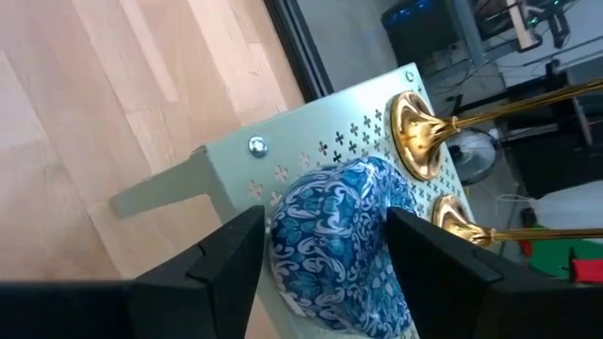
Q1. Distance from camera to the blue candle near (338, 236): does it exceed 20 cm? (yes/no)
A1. no

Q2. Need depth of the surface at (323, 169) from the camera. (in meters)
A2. approx. 0.114 m

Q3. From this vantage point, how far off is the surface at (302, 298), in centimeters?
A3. approx. 9.8 cm

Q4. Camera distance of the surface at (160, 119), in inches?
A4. approx. 9.3 in

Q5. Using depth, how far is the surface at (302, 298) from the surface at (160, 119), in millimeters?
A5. approx. 194 mm

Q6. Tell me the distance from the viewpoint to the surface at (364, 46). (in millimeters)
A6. approx. 2235 mm

